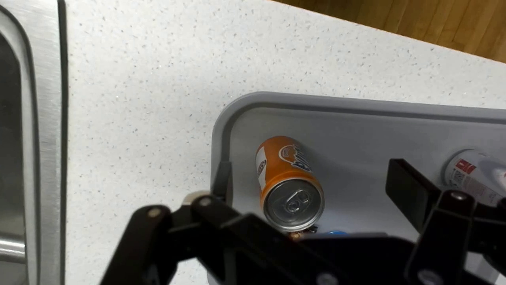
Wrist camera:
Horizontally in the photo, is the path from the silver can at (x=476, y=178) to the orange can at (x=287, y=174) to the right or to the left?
left

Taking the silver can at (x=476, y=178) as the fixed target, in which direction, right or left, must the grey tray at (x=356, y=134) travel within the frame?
right

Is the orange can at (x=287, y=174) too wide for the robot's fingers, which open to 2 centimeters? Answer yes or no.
yes

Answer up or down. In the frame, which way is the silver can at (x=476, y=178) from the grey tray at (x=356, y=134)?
down

